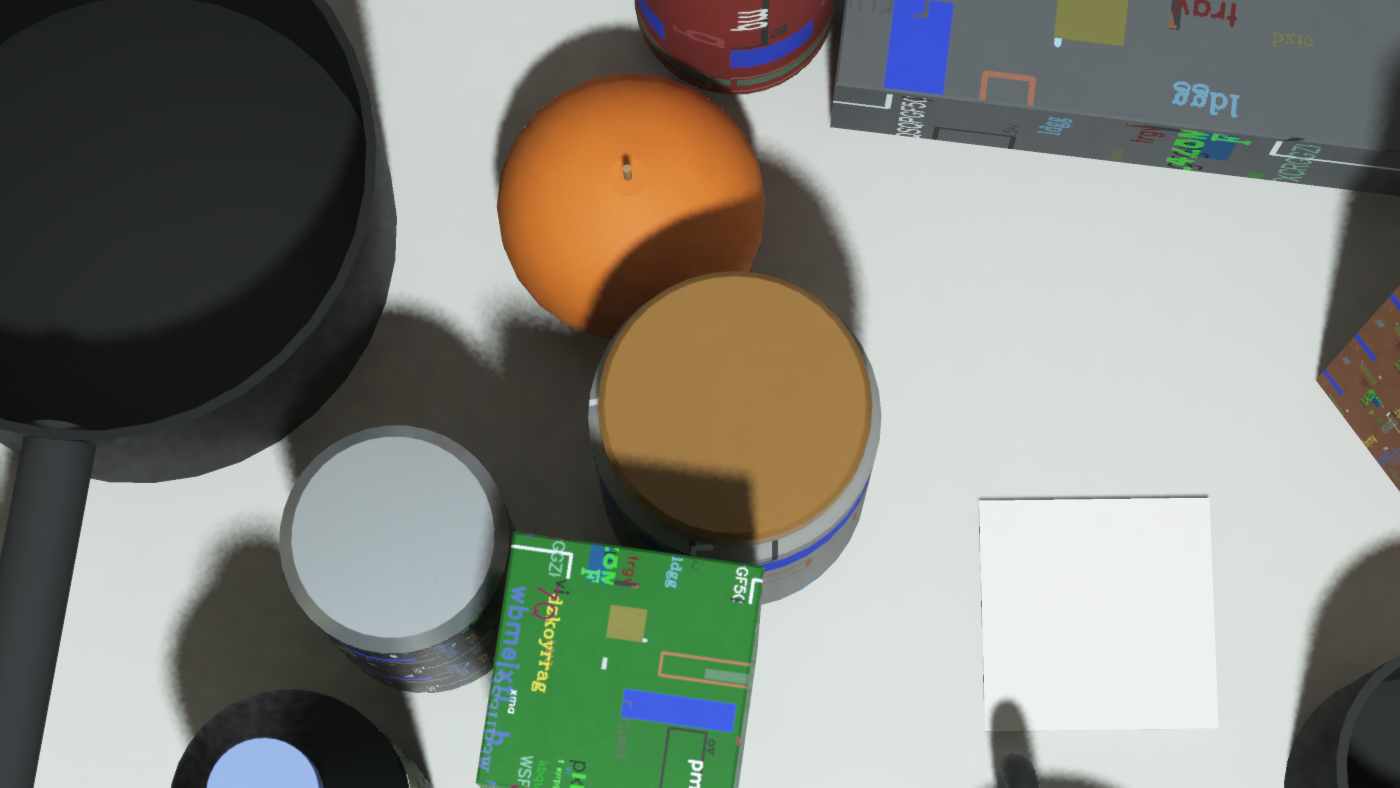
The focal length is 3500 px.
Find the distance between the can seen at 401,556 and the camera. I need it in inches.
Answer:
Close to 39.3 inches.
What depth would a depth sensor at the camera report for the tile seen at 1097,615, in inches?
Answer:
43.8 inches, roughly.
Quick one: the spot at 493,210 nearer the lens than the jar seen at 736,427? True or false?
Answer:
False
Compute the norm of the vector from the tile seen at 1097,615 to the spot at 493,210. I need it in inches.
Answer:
I get 9.3 inches.
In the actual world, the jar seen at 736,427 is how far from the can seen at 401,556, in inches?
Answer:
I'd say 4.0 inches.
